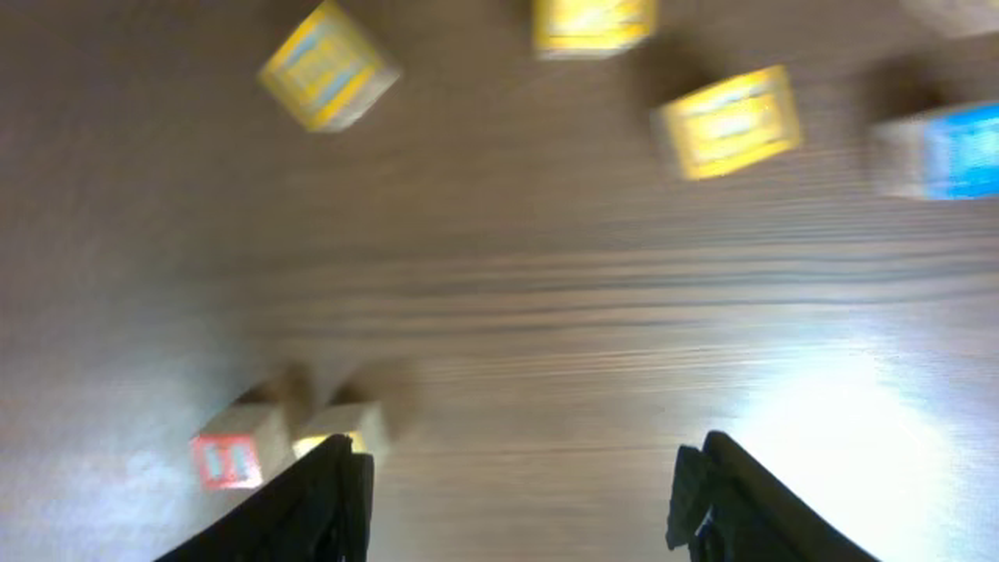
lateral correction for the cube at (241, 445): left
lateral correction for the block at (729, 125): right
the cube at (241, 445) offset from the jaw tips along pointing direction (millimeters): 119
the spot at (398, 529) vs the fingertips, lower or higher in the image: lower
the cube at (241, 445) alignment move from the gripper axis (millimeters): left 126 and down 106
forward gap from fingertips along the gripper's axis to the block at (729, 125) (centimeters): 12.4
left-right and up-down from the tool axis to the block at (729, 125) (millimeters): right 87 and up 45
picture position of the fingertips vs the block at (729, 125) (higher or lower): lower
